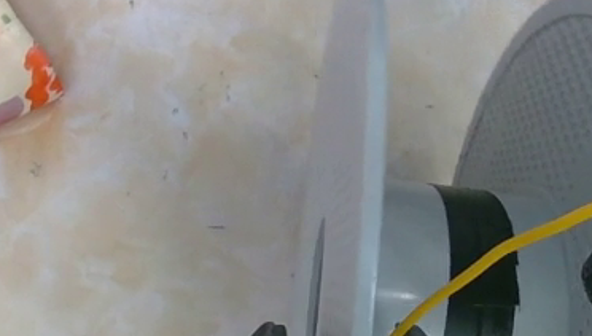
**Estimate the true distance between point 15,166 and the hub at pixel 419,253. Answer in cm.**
21.0

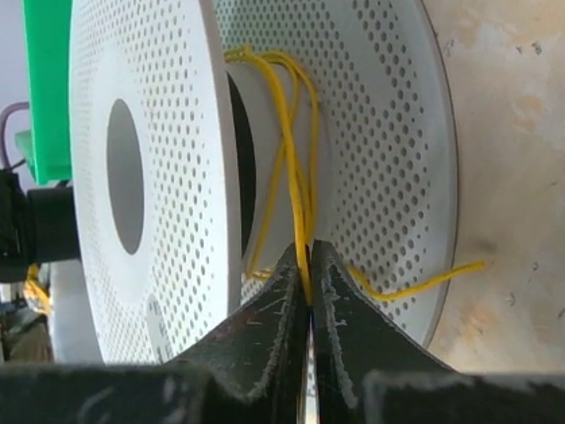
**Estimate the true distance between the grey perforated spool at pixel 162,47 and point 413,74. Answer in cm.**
6.9

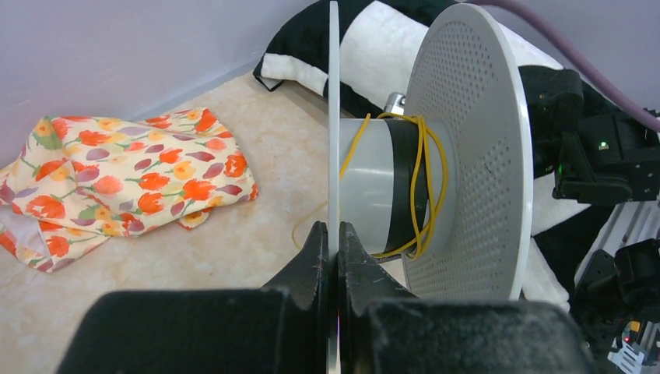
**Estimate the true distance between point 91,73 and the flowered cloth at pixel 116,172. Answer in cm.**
18.9

